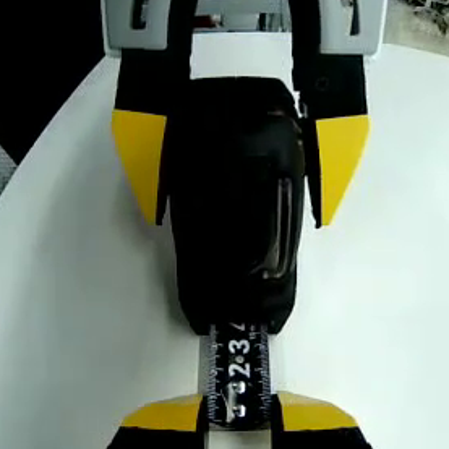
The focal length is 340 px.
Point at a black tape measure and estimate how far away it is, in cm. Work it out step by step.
Position in the image: (239, 347)
Edges: (209, 376), (268, 376)
Size in pixels = 268 - 209 = 59 px
Actual size ~ 2.2 cm
Depth = focal length * actual size / size in pixels = 340 * 2.2 / 59 = 12.7 cm
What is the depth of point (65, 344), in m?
0.138
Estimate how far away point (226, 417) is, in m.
0.111
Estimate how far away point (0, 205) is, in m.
0.199
